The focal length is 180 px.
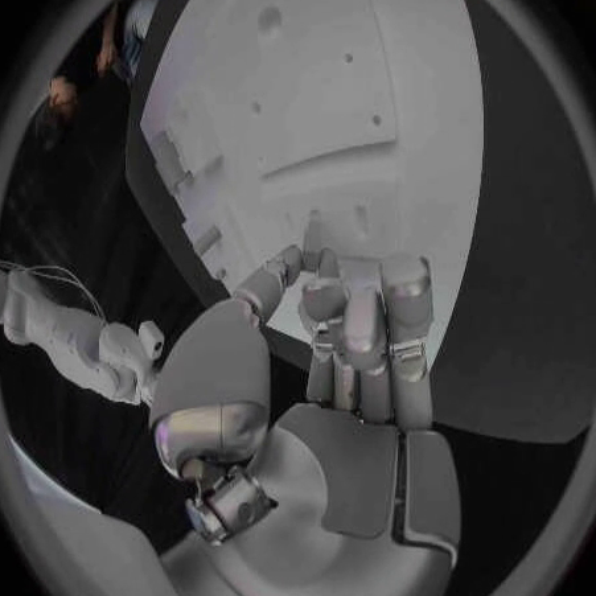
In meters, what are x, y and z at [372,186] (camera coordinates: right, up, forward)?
(0.046, 0.056, 0.100)

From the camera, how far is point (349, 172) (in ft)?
0.37

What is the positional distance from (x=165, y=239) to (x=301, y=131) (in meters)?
0.55

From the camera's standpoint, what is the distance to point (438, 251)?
0.11 m

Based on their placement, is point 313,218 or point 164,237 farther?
point 164,237

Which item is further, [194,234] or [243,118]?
[194,234]

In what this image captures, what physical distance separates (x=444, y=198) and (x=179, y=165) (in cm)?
26.2

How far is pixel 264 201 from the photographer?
0.16 meters

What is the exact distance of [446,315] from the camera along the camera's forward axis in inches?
5.33

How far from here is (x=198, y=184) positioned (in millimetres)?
200

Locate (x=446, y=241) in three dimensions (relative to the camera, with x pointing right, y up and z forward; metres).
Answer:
(0.105, 0.033, 0.102)

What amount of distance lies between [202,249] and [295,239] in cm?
11.7

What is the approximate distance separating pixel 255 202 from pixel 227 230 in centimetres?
5.6

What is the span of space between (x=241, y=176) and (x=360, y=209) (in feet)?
0.39

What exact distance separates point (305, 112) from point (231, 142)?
0.08 meters

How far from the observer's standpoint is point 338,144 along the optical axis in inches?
3.77

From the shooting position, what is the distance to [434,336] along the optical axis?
158 mm

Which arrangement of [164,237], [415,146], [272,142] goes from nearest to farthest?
[415,146] < [272,142] < [164,237]

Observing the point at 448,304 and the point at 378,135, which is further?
the point at 448,304

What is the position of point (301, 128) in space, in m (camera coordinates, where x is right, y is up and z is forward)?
(0.002, 0.089, 0.101)

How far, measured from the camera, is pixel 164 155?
154mm

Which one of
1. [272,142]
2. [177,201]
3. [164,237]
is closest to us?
[272,142]

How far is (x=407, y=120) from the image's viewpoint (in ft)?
0.24
